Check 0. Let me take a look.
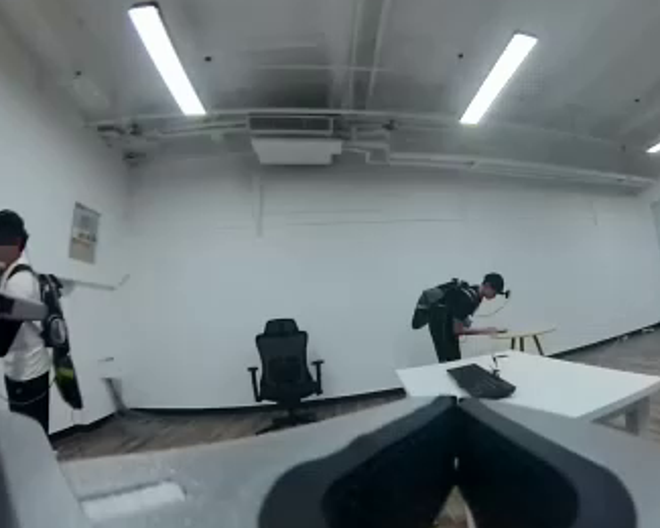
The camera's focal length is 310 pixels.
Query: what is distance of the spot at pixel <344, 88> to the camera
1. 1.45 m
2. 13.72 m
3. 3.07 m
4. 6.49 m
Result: 3
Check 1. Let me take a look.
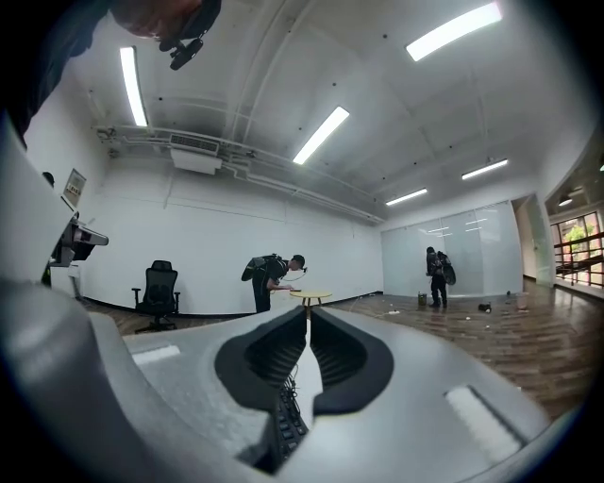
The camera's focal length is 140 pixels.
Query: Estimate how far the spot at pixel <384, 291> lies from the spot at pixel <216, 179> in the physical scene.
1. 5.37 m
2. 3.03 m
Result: 1
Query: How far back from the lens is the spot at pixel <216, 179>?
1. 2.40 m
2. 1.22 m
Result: 1
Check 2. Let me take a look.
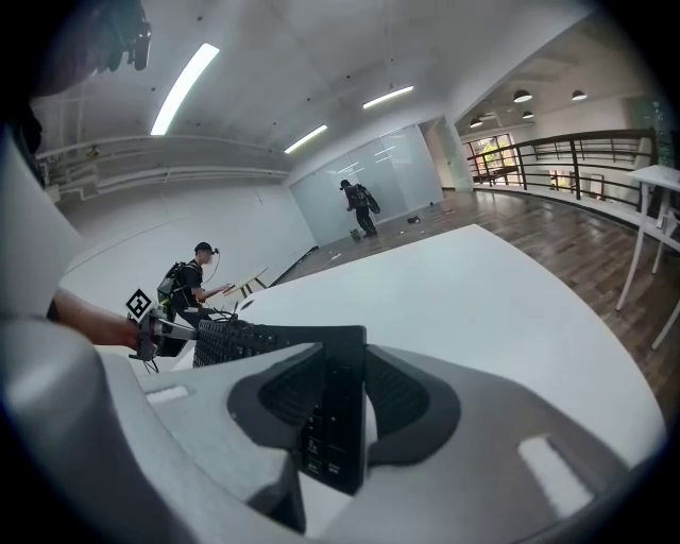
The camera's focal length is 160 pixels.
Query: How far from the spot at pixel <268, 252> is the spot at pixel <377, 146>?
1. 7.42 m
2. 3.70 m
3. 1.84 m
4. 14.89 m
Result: 2
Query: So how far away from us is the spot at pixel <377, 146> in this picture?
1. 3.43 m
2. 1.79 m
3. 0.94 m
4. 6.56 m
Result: 1
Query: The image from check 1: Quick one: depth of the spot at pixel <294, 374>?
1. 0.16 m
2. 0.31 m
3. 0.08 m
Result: 2
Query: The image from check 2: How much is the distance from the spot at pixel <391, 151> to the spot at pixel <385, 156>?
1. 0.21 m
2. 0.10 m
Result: 1
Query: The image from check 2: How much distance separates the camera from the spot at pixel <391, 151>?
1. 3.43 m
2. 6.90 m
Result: 1
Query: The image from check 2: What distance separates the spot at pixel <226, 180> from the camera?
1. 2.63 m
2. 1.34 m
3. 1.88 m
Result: 1
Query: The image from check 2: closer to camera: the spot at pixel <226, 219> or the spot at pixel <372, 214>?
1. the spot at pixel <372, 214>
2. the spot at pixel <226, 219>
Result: 2
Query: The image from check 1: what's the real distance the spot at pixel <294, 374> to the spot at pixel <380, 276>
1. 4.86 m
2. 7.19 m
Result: 1
